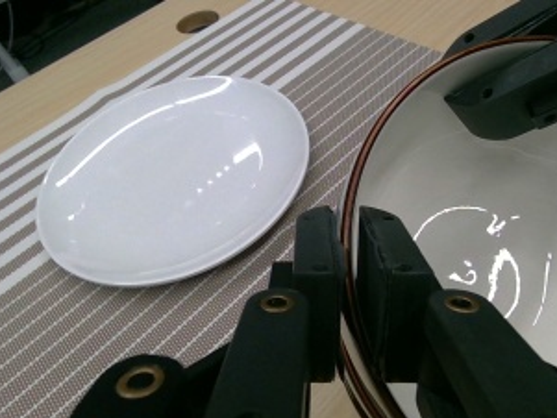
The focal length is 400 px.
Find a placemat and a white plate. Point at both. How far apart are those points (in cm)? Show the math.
Placemat: pixel (26, 328), depth: about 24.7 cm
White plate: pixel (173, 180), depth: about 29.6 cm
Gap across the image: about 12.2 cm
Depth gap = 29.6 - 24.7 = 4.9 cm
Total distance = sqrt(gap across the image^2 + depth gap^2) = sqrt(12.2^2 + 4.9^2) = 13.1 cm
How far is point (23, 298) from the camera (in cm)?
26.0
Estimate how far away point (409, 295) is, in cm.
7.1
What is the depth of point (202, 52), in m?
0.407
